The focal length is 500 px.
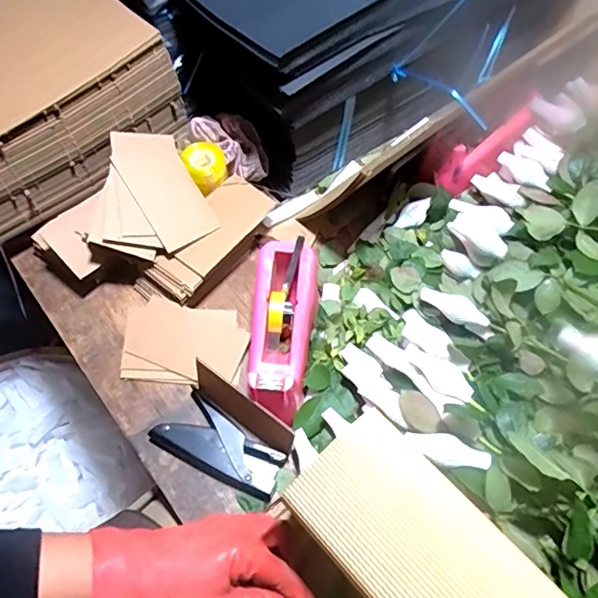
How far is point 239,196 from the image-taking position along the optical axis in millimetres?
672

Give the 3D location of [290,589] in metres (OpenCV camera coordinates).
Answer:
(-0.007, 0.248, 0.426)

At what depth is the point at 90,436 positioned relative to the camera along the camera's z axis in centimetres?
101.1

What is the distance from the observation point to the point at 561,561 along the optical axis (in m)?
0.469

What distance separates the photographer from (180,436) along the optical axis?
1.863ft

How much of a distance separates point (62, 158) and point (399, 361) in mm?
488

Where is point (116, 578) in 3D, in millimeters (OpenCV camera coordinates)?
(-143, 218, 390)

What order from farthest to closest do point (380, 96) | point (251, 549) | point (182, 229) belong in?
point (380, 96) → point (182, 229) → point (251, 549)

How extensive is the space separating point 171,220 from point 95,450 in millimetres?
614

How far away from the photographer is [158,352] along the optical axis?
622 mm

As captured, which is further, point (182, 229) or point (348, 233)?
point (348, 233)

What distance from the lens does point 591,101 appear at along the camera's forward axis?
27.01 inches

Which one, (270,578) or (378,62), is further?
(378,62)

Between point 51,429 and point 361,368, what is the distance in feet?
2.403

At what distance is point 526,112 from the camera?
0.684m

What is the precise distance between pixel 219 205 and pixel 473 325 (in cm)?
36.2

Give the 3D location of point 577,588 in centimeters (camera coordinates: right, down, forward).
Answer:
(25.3, 26.4, 45.5)

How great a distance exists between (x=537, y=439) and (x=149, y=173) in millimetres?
529

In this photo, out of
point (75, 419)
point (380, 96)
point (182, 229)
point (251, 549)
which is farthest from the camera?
point (75, 419)

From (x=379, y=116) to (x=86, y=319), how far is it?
497 mm

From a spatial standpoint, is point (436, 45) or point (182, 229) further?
point (436, 45)

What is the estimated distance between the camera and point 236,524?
430 millimetres

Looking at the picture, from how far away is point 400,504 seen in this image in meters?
0.380
